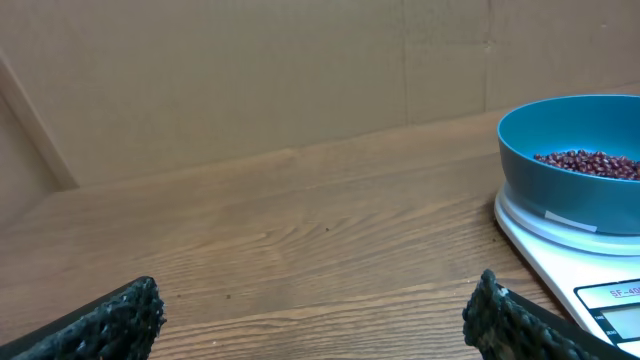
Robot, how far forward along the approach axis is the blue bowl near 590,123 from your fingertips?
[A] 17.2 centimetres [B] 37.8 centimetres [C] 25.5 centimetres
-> [C] 25.5 centimetres
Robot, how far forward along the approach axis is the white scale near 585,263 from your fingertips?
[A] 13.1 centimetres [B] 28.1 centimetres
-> [A] 13.1 centimetres
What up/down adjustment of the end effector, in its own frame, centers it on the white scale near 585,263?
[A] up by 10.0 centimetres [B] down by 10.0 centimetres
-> [B] down by 10.0 centimetres
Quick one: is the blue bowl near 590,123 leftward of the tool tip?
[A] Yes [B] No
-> [B] No
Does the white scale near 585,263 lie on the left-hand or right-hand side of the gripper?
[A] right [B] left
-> [A] right
